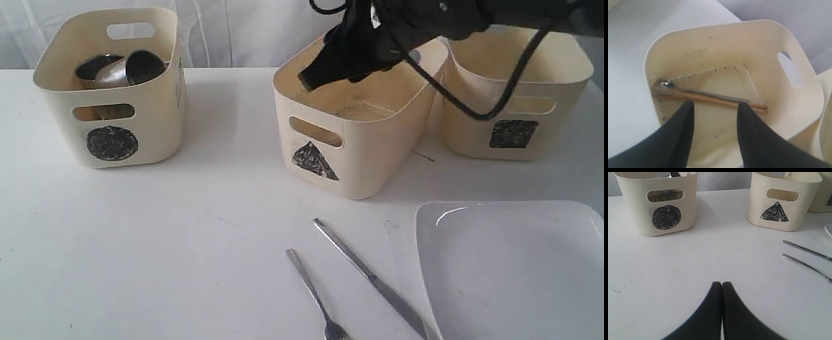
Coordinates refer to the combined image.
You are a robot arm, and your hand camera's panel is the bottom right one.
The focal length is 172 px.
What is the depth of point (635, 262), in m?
0.348
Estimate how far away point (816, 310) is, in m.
0.289
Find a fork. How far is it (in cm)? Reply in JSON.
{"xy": [807, 265], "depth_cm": 38.2}
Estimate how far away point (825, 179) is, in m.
0.525
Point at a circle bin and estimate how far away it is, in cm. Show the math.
Position in the image: (657, 203)
Endpoints: (627, 204), (695, 204)
Apparent size = 695 − 627 = 68 px
True size ≈ 14.9 cm
Depth = focal length × true size ÷ apparent size = 172 × 14.9 ÷ 68 = 37.7 cm
